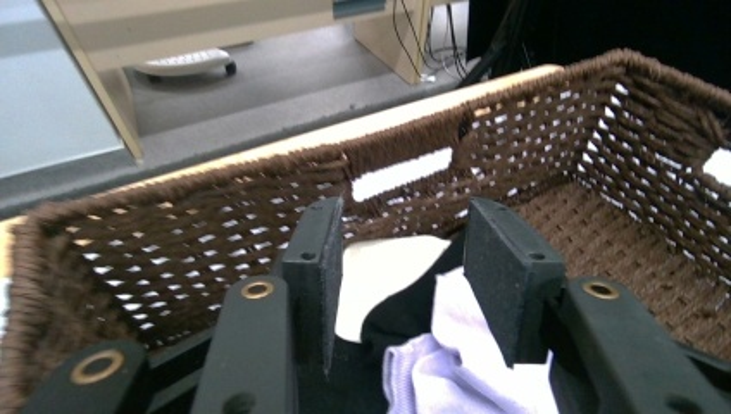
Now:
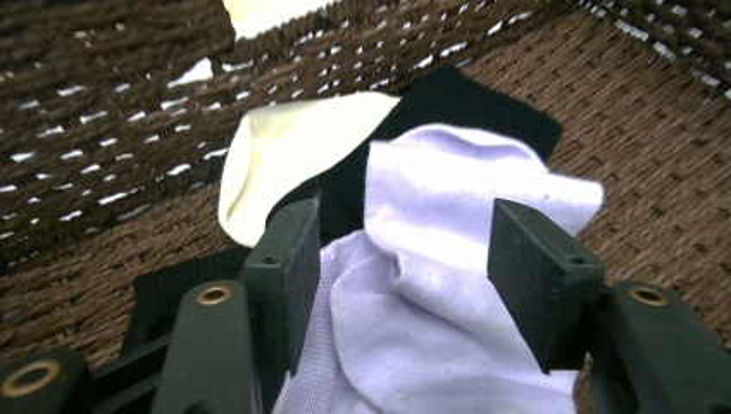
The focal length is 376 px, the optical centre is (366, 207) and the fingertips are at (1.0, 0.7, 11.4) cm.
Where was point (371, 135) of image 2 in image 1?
[429, 267]
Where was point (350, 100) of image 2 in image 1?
[412, 240]
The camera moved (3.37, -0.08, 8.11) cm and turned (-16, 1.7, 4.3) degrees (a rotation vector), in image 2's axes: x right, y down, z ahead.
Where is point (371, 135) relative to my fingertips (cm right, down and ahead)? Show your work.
Match in image 1: (429, 267)
Lens distortion: small
With the camera's turn undone = (429, 267) rotated by (16, -1.7, -4.3) degrees = (418, 157)
Shift in x = 418 - 371 = 47 px
Pixels from centre = 418 - 366 = 52 px
Depth = (focal length * move right - pixels from centre * move ahead) / shift = (376 * 3.37 - 52 * 8.11) / 47 = (1267.12 - 421.72) / 47 = 845.4 / 47 = 18.0 cm
Right of the camera = (x - centre x) * depth / focal length = (371 - 366) * 18.0 / 376 = 0.2 cm
Down from the camera = (y - centre y) * depth / focal length = (135 - 207) * 18.0 / 376 = -3.4 cm
Offset = (right, down, depth) - fingertips = (0.2, -3.4, 18.0) - (1.0, 0.7, 11.4) = (-0.8, -4.1, 6.6) cm
If I closed now, would that point be between the fingertips? no
